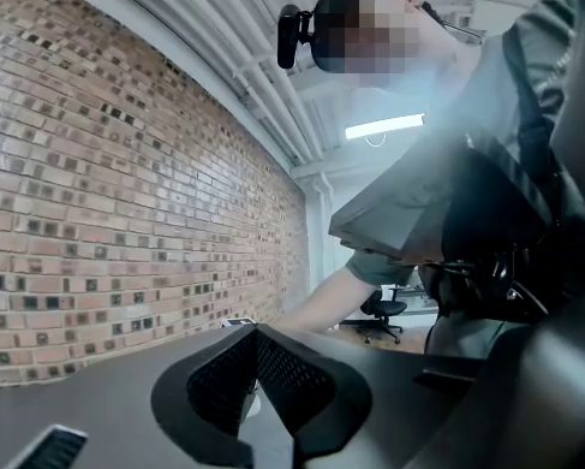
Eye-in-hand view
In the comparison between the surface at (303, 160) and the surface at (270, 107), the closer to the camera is the surface at (270, 107).
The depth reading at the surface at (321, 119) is two hundred eighteen centimetres.
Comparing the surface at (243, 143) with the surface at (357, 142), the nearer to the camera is the surface at (243, 143).
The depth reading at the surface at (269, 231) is one hundred eighty-six centimetres.
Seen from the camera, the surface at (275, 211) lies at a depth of two hundred five centimetres.
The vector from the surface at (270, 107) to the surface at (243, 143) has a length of fifty-six centimetres.
